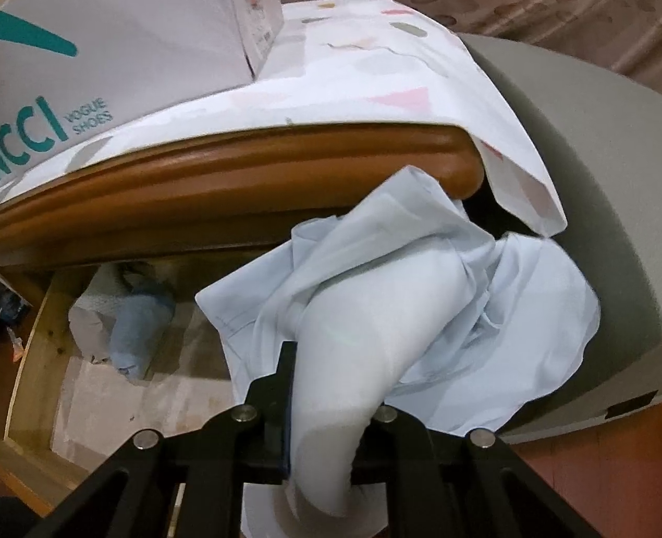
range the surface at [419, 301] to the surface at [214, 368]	243mm
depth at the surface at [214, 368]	282mm
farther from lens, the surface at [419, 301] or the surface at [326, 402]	The surface at [419, 301]
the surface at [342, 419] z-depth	78mm
